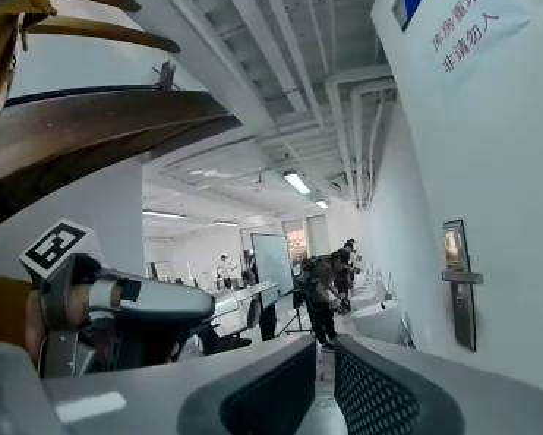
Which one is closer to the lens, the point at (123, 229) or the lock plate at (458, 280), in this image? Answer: Going with the lock plate at (458, 280).
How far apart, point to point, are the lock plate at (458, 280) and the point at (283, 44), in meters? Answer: Straight line: 1.46 metres.
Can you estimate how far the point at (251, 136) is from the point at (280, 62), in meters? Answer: 0.88 metres or so.
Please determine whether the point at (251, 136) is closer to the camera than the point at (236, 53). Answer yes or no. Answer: No
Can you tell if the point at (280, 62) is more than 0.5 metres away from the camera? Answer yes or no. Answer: Yes
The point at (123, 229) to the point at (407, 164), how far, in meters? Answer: roughly 2.56 metres
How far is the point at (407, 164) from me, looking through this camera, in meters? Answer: Maybe 1.49 metres.
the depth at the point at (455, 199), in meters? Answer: The camera is 0.40 metres from the point at (455, 199).
